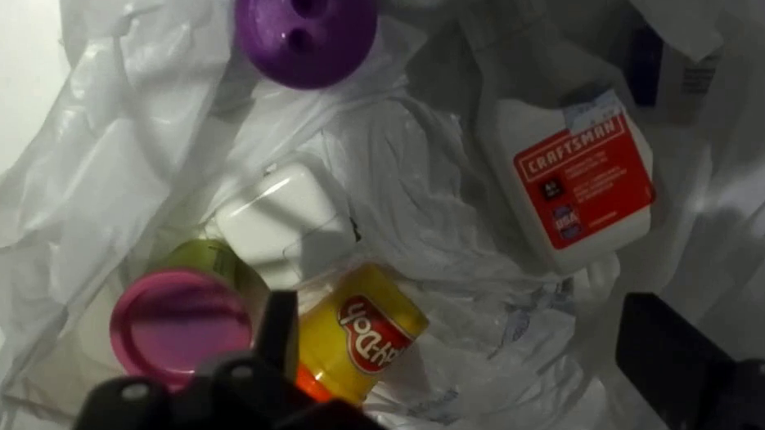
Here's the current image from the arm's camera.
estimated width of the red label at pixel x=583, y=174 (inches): 1.7
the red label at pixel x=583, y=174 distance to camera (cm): 23.2
